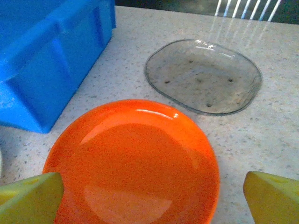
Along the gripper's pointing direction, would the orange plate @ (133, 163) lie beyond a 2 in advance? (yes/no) yes
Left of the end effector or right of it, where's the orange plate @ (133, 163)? left
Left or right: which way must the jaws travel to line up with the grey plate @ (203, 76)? right
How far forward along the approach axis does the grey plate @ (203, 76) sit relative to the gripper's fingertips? 19.3 cm
